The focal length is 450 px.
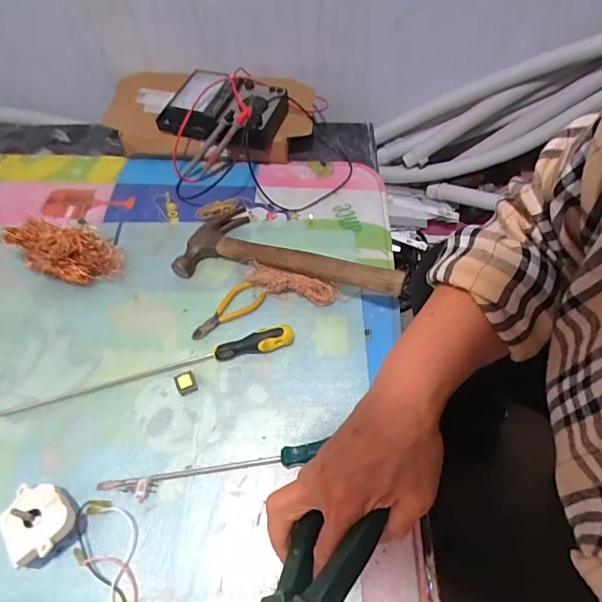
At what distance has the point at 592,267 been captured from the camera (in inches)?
10.41

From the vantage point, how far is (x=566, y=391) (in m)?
0.297

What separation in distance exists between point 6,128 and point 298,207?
521mm

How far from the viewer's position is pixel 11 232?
564mm

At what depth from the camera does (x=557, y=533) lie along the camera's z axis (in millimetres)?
665

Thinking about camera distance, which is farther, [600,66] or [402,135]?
[402,135]

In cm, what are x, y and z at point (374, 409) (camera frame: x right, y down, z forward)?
(5.2, 7.6, 31.5)

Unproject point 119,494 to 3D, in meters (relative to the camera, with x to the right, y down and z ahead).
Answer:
(-0.189, 0.201, 0.467)

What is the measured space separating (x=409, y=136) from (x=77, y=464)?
770 mm

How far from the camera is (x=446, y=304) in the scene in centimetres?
33.2

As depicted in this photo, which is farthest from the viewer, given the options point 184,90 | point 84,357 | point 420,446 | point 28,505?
point 184,90

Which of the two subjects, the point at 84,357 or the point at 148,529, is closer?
the point at 148,529

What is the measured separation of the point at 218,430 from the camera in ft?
1.633

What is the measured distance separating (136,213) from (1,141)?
1.022ft

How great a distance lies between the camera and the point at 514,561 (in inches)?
26.29

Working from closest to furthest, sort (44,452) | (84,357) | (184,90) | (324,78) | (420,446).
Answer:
(420,446) < (44,452) < (84,357) < (184,90) < (324,78)

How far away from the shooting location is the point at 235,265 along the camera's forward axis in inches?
23.70

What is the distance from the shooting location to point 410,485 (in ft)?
0.935

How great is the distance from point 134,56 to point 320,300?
553mm

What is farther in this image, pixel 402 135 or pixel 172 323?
pixel 402 135

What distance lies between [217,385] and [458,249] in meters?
0.315

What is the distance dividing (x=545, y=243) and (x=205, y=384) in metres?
0.379

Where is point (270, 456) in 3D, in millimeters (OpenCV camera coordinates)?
(-32, 166, 479)
